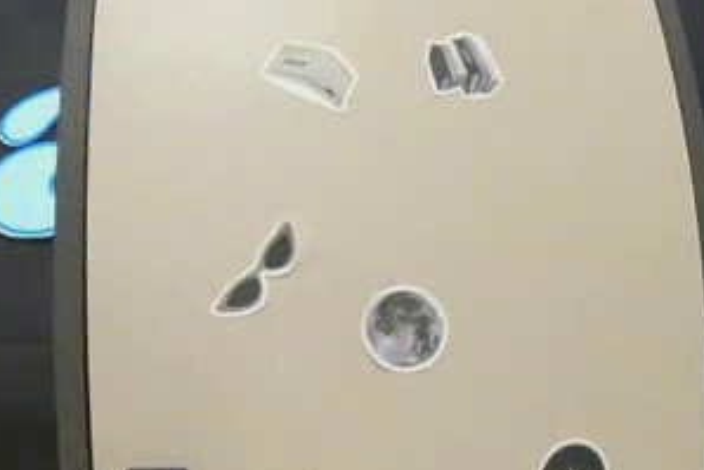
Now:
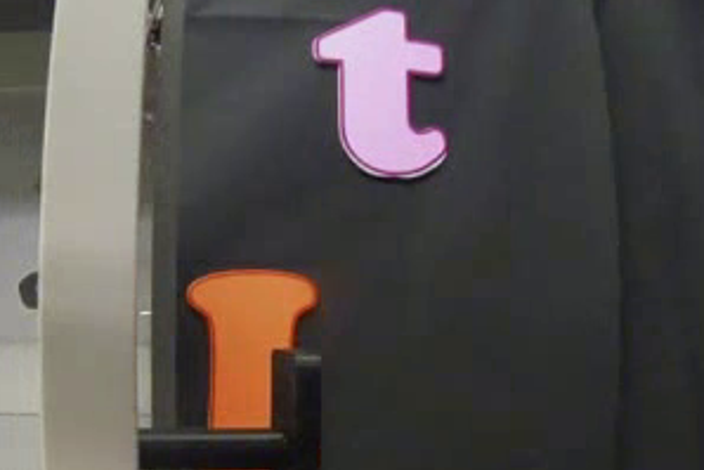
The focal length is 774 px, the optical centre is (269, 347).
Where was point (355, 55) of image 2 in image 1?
hidden
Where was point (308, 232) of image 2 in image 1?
hidden
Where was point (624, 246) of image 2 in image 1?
out of view
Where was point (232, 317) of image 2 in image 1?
hidden
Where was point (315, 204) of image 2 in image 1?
hidden
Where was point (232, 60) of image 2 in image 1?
hidden
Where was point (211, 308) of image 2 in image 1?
hidden
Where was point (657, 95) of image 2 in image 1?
out of view
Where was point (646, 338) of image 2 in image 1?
out of view
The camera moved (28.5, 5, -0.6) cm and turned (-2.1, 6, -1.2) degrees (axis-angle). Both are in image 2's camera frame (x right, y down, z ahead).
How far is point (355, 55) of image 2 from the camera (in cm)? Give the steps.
In image 1: hidden, so can't triangulate
Estimated depth ≈ 102.1 cm
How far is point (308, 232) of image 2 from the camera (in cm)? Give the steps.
In image 1: hidden, so can't triangulate
Estimated depth ≈ 100.2 cm
